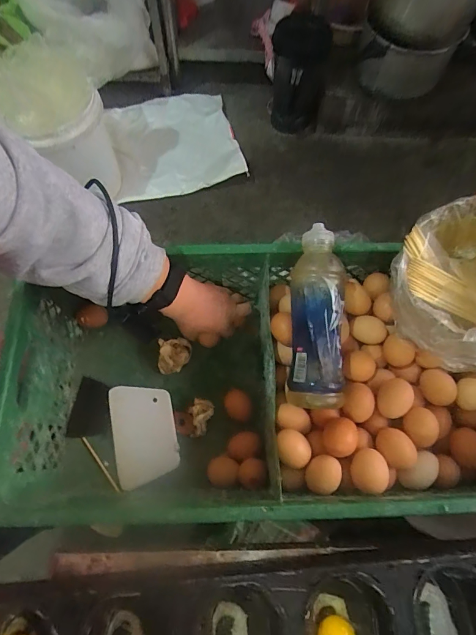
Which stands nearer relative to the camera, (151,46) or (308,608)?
(308,608)

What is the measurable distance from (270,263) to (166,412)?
272mm

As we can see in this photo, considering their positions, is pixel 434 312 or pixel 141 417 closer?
pixel 434 312

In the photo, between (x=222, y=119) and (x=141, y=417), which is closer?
(x=141, y=417)

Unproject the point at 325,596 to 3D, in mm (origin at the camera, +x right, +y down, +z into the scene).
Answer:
(83, 267, 347)

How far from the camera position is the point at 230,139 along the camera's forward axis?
1.433 meters

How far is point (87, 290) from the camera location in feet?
1.258

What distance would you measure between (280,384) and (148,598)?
28.8 centimetres

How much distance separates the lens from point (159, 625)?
0.337 metres

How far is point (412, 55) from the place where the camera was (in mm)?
1213

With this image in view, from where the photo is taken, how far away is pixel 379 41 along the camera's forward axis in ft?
3.724

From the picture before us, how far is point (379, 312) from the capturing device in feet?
1.690

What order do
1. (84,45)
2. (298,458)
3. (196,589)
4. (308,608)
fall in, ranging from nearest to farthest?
(308,608) → (196,589) → (298,458) → (84,45)

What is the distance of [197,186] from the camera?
1357mm

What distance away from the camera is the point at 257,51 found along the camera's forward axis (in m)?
1.327

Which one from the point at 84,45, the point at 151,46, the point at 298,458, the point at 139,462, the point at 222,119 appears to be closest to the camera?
the point at 298,458

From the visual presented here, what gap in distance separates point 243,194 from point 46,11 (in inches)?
29.61

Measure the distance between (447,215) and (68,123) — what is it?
0.988m

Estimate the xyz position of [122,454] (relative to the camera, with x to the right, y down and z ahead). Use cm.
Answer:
(-17.6, 20.7, 55.0)

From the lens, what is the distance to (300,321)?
0.474m

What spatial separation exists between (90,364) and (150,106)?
4.083ft

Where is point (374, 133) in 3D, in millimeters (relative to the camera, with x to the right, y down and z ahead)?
(582, -789, 1551)

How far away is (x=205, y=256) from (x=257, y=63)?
1212 millimetres
